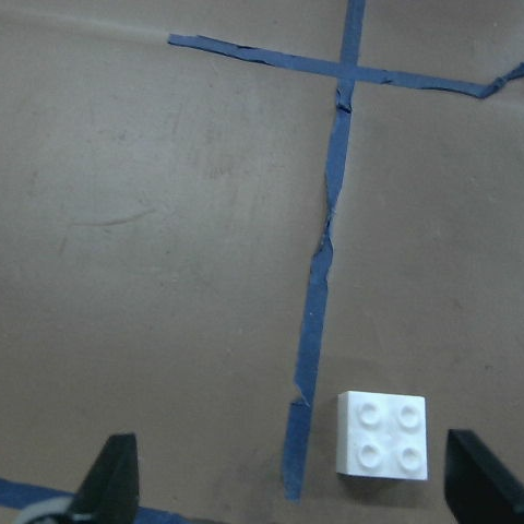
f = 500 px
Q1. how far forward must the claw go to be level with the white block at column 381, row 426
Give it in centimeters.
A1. 3.9 centimetres

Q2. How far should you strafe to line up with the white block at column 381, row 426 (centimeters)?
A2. Right by 3.9 centimetres

